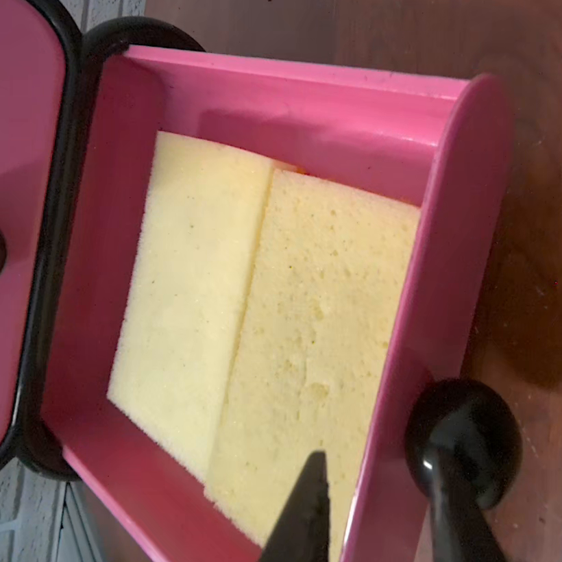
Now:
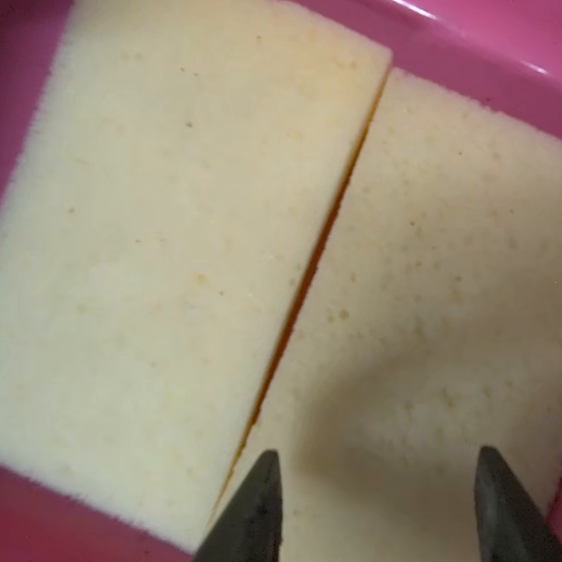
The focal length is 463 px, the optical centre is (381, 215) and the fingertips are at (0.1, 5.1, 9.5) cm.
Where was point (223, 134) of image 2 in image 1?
[204, 229]
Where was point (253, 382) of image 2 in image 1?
[224, 376]
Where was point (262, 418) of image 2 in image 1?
[229, 399]
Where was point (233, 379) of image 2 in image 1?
[215, 374]
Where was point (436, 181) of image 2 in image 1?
[301, 237]
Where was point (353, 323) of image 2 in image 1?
[266, 336]
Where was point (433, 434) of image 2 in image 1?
[312, 414]
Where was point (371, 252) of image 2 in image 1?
[272, 289]
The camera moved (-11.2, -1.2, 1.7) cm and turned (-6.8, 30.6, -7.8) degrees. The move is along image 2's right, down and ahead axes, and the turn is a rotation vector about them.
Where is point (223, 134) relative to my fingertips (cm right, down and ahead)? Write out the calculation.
Match in image 1: (204, 229)
Lens distortion: small
Corrected for the turn = (204, 229) rotated by (6.8, -30.6, 7.8) degrees = (-200, 106)
Parallax in x = -200 - 223 = -423 px
Pixels from centre = -200 - 381 = -581 px
Depth = (focal length * move right - pixels from centre * move ahead) / parallax = (463 * (-11.2) - (-581) * 1.7) / (-423) = (-5185.6 - (-987.7)) / (-423) = -4197.9 / (-423) = 9.9 cm
Right of the camera = (x - centre x) * depth / focal length = (223 - 381) * 9.9 / 463 = -3.4 cm
Down from the camera = (y - centre y) * depth / focal length = (134 - 215) * 9.9 / 463 = -1.7 cm
Offset = (right, down, depth) - fingertips = (-3.4, -1.7, 9.9) - (0.1, 5.1, 9.5) = (-3.5, -6.8, 0.4) cm
Would the fingertips close on that exact spot? no
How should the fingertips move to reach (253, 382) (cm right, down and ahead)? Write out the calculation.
Match in image 1: (224, 376)
Lens distortion: small
Corrected for the turn = (224, 376) rotated by (6.8, -30.6, 7.8) degrees = (-171, 320)
Parallax in x = -171 - 253 = -424 px
Pixels from centre = -171 - 381 = -552 px
Depth = (focal length * move right - pixels from centre * move ahead) / parallax = (463 * (-11.2) - (-552) * 1.7) / (-424) = (-5185.6 - (-938.4)) / (-424) = -4247.2 / (-424) = 10.0 cm
Right of the camera ~ -2.7 cm
Down from the camera ~ 3.4 cm
Offset = (right, down, depth) - fingertips = (-2.7, 3.4, 10.0) - (0.1, 5.1, 9.5) = (-2.8, -1.7, 0.5) cm
Would the fingertips close on that exact spot? maybe
